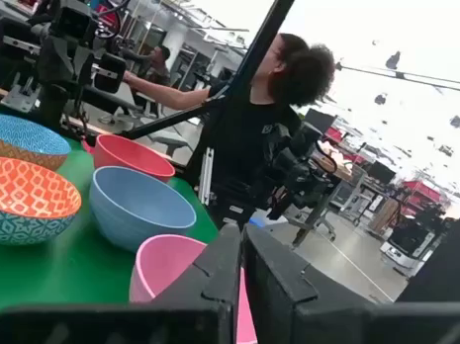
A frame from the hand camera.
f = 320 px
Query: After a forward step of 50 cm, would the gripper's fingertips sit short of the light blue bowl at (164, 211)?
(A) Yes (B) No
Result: (B) No
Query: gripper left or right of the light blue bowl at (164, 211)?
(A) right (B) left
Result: (A) right
